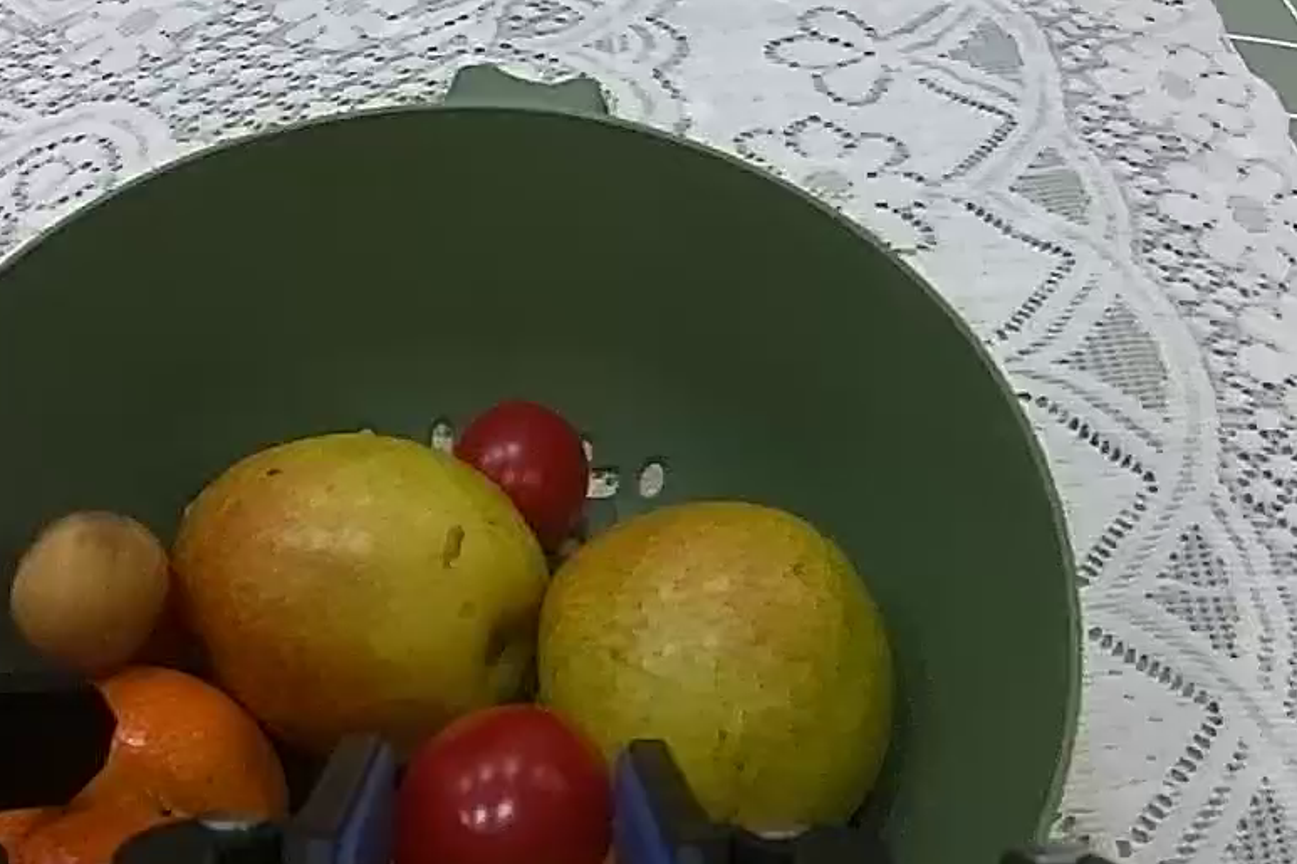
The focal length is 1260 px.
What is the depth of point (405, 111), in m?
0.239
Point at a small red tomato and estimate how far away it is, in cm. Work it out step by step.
Location: (520, 442)
Edge pixels: (487, 412), (583, 512)
Size in the image = √((583 - 487)² + (512 - 412)²) = 139 px
Real size ≈ 2.9 cm
Depth = focal length × real size / size in the image = 1260 × 2.9 / 139 = 26.3 cm
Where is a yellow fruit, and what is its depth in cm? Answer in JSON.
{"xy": [715, 631], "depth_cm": 19.1}
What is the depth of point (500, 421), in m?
0.261
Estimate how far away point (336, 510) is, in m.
0.211
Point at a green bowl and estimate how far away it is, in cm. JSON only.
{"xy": [408, 267], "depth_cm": 25.7}
